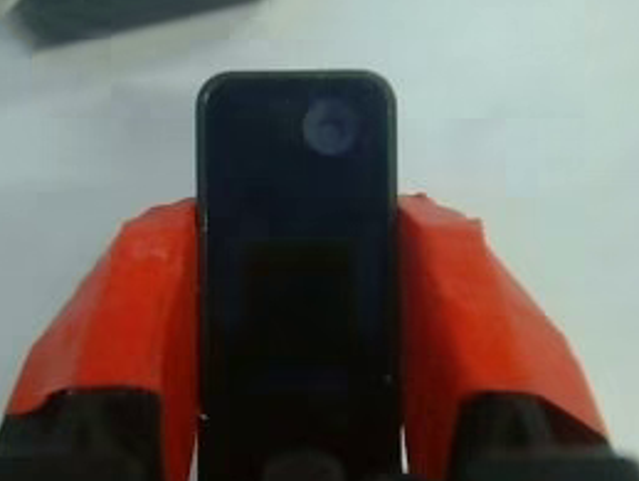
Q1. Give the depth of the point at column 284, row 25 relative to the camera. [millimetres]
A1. 146

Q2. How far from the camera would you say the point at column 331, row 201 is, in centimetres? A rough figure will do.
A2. 11

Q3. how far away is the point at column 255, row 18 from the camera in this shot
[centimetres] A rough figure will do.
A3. 15

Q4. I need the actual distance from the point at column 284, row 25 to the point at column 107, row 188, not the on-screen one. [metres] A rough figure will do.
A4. 0.05

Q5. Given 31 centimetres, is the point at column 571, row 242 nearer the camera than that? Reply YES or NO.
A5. YES

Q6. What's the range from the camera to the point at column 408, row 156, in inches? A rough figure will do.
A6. 6

